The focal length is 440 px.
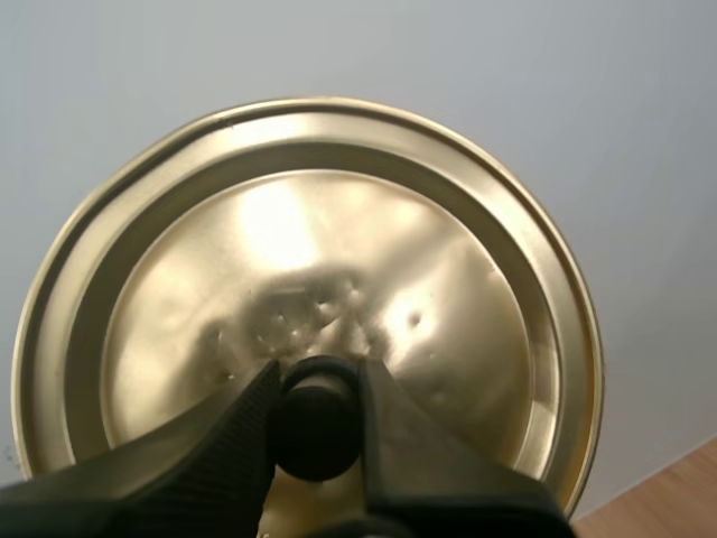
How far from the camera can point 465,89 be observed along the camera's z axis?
300 mm

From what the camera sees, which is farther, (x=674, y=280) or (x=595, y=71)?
(x=674, y=280)

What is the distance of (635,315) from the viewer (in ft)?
1.41

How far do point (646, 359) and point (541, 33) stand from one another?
13.96 inches

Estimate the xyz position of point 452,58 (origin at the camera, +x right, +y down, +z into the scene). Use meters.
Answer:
(0.057, -0.140, 0.290)

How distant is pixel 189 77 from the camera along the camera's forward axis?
267 mm

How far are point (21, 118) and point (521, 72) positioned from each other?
1.061 ft

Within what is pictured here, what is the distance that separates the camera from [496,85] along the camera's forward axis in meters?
0.30

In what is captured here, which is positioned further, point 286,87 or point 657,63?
point 657,63

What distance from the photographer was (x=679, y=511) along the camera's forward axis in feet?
1.68

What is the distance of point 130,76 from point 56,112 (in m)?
0.05

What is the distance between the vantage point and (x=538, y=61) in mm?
305

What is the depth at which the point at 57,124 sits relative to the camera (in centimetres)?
26.4

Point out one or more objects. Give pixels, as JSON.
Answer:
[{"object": "gold lid", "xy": [337, 248]}]

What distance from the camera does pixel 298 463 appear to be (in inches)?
4.36

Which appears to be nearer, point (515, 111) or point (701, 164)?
point (515, 111)

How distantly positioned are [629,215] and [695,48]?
0.13 m

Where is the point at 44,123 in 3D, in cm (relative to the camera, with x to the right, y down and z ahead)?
(-19.6, -8.8, 26.3)
